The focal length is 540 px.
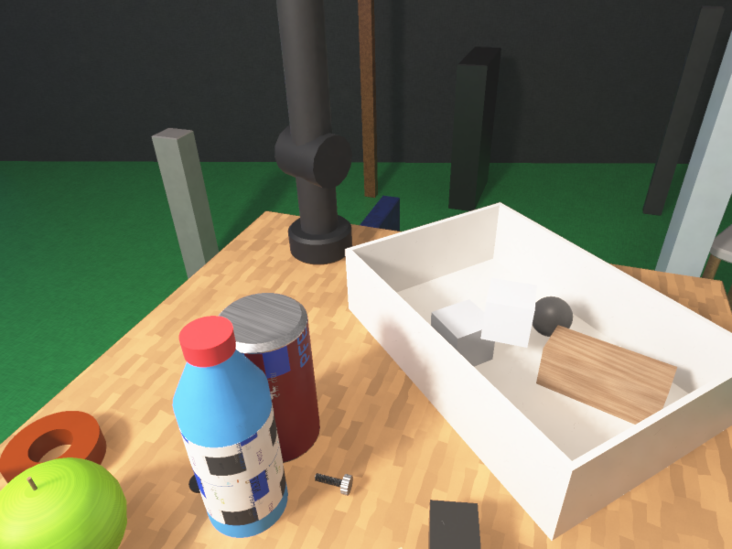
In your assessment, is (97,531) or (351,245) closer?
(97,531)

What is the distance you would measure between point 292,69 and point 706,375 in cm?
47.2

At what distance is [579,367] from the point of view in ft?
1.445

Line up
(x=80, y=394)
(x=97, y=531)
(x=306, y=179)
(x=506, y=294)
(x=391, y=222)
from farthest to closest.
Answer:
(x=391, y=222)
(x=306, y=179)
(x=80, y=394)
(x=506, y=294)
(x=97, y=531)

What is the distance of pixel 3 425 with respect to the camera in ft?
5.180

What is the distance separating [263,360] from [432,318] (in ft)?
0.641

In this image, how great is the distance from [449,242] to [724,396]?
0.297m

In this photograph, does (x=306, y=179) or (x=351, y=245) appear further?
(x=351, y=245)

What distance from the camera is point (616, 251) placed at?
2.285 metres

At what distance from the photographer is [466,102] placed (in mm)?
2357

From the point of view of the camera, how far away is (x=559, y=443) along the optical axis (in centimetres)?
42.2

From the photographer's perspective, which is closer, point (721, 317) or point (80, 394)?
point (80, 394)

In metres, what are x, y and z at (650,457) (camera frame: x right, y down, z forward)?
(0.199, 0.128, 0.375)

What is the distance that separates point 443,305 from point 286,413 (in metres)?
0.246

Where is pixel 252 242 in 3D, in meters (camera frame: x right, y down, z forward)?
(-0.150, -0.042, 0.707)

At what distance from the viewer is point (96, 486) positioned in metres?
0.333

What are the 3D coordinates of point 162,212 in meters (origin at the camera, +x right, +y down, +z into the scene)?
(-1.035, -0.314, 2.722)

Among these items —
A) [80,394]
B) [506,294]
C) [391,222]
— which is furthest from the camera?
[391,222]

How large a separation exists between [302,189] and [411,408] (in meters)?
0.289

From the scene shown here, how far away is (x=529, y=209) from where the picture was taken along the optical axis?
2.634m

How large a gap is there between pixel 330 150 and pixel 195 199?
1.485 metres

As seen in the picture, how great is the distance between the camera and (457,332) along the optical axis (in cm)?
47.2

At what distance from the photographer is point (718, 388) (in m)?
0.375
